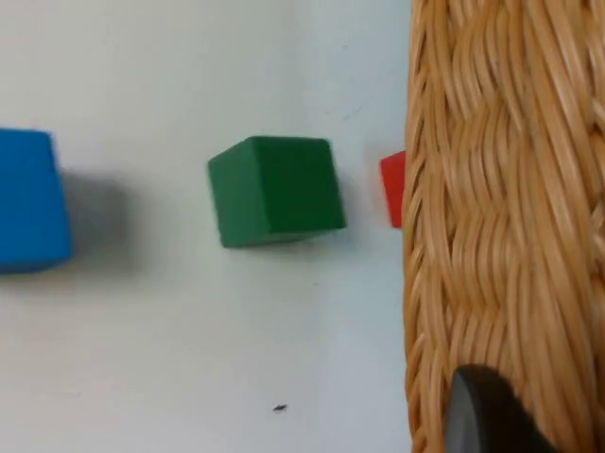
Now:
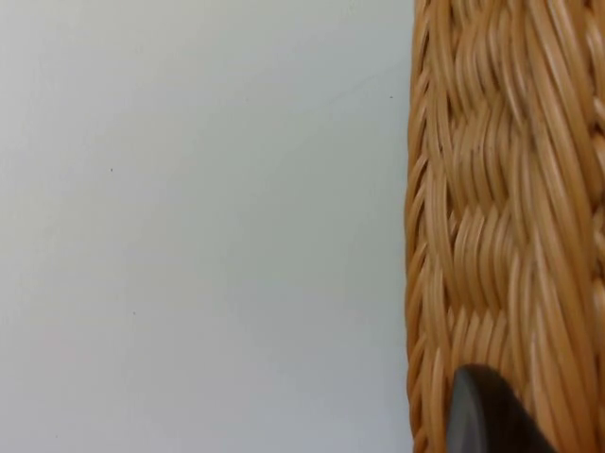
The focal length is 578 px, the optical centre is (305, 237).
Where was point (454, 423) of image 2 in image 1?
on the gripper
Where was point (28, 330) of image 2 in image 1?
out of view
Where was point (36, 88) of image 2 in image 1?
out of view
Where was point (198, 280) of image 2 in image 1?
out of view
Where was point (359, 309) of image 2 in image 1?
out of view
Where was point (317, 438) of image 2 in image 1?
out of view
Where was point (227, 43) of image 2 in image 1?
out of view
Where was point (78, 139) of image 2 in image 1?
out of view
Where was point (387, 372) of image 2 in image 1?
out of view
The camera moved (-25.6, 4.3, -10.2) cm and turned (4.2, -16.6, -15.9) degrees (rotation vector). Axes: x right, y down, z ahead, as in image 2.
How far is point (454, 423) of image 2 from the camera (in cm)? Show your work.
In image 1: it moves with the camera, so can't triangulate
Depth ~ 11.8 cm
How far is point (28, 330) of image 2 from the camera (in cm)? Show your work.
In image 1: out of view, so can't triangulate
Depth ~ 25.0 cm
